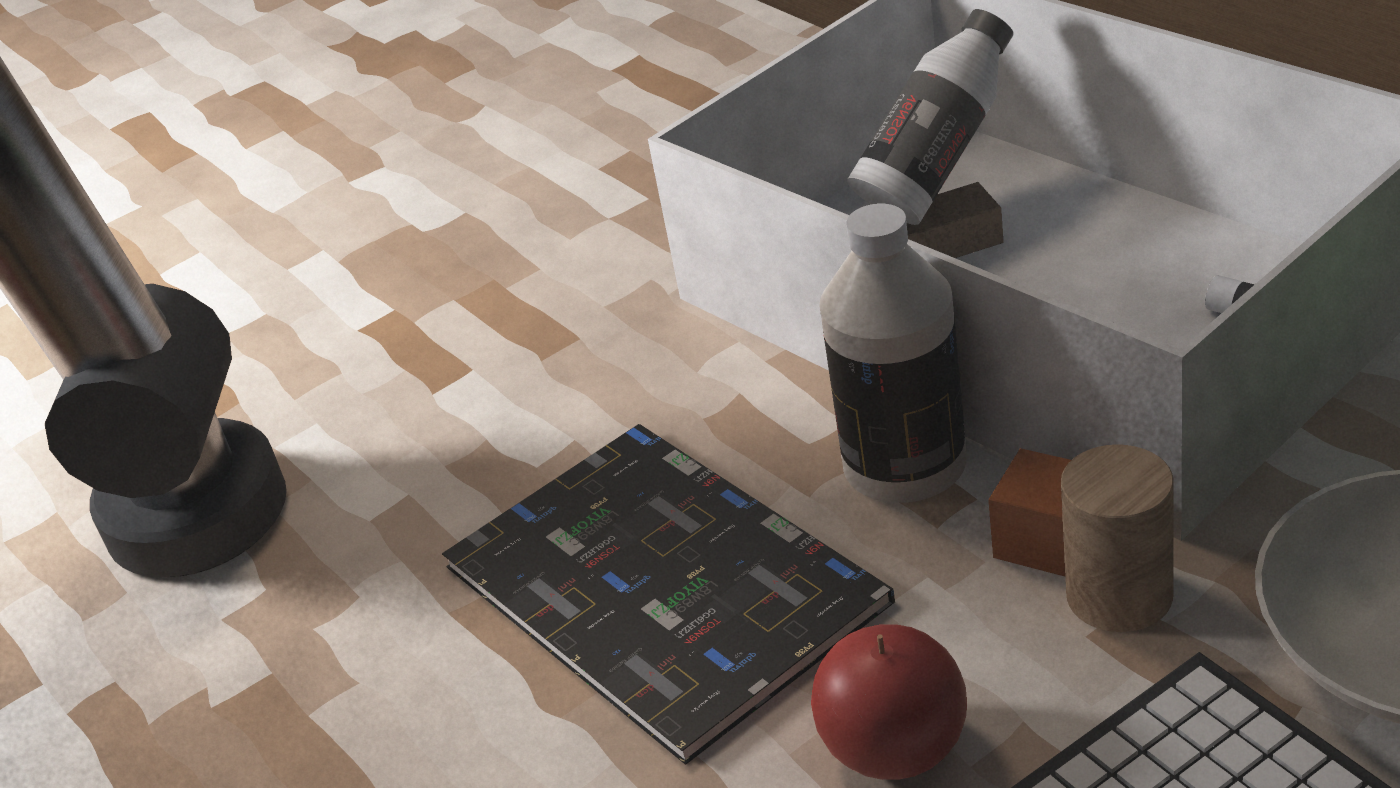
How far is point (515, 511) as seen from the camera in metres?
1.024

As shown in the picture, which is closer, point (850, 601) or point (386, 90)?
point (850, 601)

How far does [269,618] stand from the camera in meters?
1.003

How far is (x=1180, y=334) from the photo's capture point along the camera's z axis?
41.94 inches

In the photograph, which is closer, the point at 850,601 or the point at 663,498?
the point at 850,601

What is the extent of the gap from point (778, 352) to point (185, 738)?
413 millimetres

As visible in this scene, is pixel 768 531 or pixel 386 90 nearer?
pixel 768 531

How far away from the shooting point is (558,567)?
0.982m

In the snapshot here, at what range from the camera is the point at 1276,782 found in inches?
31.22

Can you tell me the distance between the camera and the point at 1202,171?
1142 mm

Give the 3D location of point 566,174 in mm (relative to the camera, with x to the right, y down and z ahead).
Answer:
(-97, -159, 1324)

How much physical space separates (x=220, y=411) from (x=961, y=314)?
1.597 ft

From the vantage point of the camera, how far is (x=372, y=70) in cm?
150.5

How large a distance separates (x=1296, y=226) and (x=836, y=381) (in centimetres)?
33.8

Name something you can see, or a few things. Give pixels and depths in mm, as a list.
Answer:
- bottle (893, 364): 936 mm

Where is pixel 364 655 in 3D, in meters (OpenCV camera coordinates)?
(-0.178, 0.139, 0.969)

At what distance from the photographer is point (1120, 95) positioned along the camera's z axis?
1.159m

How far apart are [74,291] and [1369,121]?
71.5cm
